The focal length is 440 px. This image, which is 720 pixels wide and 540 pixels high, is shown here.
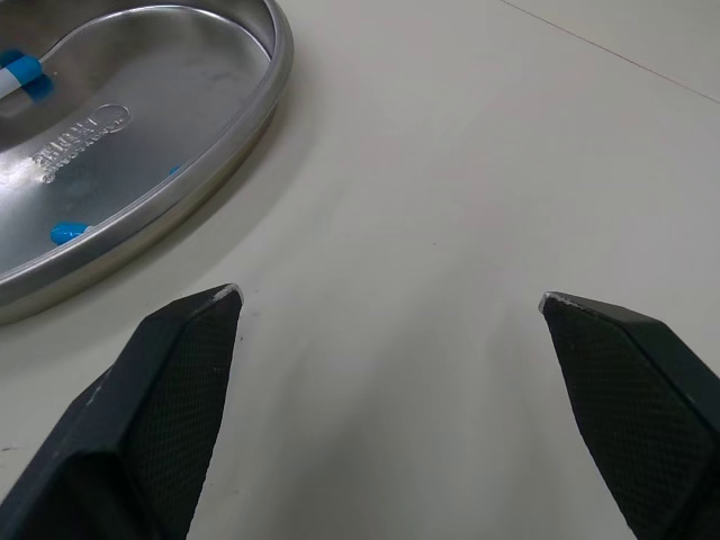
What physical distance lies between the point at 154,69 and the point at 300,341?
131 millimetres

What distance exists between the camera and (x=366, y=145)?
0.160 m

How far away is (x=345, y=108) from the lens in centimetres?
16.8

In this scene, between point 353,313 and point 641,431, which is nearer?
point 641,431

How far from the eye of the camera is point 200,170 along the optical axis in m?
0.125

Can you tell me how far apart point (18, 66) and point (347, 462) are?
0.606ft

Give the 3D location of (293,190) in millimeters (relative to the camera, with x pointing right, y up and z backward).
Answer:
(-23, 28, -148)

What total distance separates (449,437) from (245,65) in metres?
0.157

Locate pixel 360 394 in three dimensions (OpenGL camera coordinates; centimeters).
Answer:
(0.0, -3.1, -11.5)

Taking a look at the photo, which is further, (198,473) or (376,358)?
(376,358)

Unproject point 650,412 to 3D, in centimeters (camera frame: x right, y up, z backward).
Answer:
(4.3, -2.1, -6.4)

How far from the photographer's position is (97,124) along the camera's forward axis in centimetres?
15.9

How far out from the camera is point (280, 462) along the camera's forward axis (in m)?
0.101

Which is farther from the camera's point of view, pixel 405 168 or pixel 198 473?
pixel 405 168

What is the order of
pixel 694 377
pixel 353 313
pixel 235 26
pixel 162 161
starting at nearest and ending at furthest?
pixel 694 377
pixel 353 313
pixel 162 161
pixel 235 26

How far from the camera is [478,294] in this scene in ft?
0.428

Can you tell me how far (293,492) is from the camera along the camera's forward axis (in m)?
0.097

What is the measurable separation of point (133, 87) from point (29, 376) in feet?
0.375

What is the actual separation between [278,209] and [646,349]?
110 millimetres

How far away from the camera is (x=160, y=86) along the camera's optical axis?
0.169 meters

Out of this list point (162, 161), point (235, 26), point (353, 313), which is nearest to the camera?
point (353, 313)

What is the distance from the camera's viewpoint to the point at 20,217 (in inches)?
5.39

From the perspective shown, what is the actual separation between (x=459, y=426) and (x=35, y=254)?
0.132m
